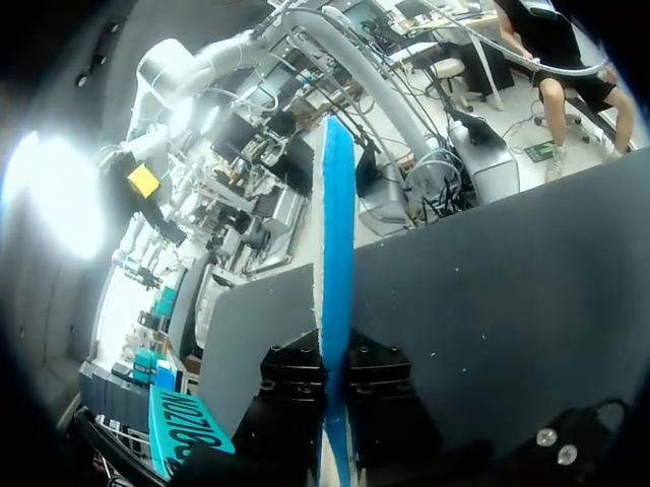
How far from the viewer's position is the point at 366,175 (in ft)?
3.177

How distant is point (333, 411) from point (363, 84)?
860 millimetres

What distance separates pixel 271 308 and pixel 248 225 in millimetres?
2091

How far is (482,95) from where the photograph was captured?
106.9 cm

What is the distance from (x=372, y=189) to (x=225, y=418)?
105.0 cm

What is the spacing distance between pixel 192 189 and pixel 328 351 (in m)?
1.897

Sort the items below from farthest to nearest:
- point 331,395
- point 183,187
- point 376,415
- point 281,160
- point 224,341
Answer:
1. point 281,160
2. point 183,187
3. point 224,341
4. point 331,395
5. point 376,415

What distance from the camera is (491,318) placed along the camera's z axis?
13.2cm

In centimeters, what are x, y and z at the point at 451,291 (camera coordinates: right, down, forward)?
(10.7, 3.7, 16.9)

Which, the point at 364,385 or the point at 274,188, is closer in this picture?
the point at 364,385

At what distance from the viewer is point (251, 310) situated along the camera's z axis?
0.409m

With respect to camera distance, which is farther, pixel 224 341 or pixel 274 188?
pixel 274 188

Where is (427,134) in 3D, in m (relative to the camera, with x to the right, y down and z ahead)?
(0.481, -0.589, 0.893)

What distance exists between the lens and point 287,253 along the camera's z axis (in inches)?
72.13

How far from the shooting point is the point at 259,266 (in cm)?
203.1

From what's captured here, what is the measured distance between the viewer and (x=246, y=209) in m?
2.018

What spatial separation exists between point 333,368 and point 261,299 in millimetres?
353

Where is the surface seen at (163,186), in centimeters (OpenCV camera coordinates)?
(-39.4, -15.1, 36.9)

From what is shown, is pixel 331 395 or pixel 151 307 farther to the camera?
pixel 151 307

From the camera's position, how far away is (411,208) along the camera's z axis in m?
0.966

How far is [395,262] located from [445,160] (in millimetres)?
808

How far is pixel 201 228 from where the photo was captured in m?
2.854

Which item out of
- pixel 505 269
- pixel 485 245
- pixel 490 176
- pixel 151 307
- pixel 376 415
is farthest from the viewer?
pixel 151 307
